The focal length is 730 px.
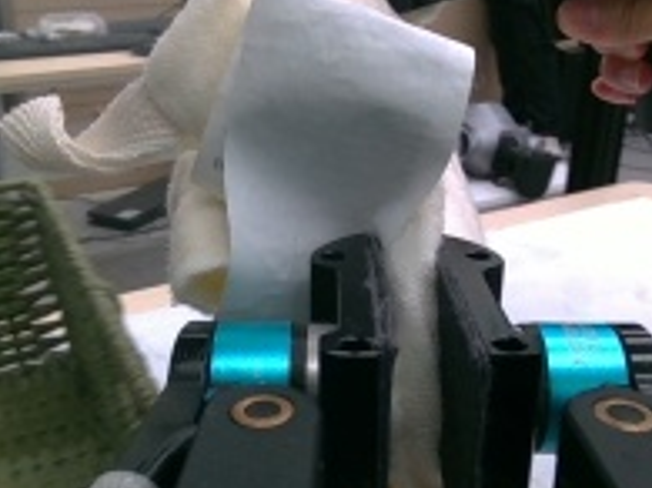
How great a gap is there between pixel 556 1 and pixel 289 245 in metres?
0.224

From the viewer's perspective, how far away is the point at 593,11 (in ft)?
0.967

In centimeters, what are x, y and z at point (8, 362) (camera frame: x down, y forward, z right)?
(6.9, 41.6, -18.3)

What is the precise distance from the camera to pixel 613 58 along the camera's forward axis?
1.056 ft

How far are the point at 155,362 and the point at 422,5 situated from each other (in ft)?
0.889

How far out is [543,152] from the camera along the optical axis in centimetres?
263.6

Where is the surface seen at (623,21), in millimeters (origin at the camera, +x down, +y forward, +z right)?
(-89, 292, 119)

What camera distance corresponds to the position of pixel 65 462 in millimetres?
354

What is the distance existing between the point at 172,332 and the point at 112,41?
4.333ft

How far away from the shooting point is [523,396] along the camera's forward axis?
81 mm

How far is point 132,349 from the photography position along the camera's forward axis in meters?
0.249

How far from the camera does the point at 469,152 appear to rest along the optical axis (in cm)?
275.1

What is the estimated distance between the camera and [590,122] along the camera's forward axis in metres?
1.611

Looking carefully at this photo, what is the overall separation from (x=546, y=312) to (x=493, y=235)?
0.141 meters

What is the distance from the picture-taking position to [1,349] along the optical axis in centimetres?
41.4

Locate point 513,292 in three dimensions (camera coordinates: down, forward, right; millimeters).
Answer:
(37, 547, 141)

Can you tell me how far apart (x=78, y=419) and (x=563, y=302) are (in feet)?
1.130

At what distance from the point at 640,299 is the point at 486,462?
0.504 meters
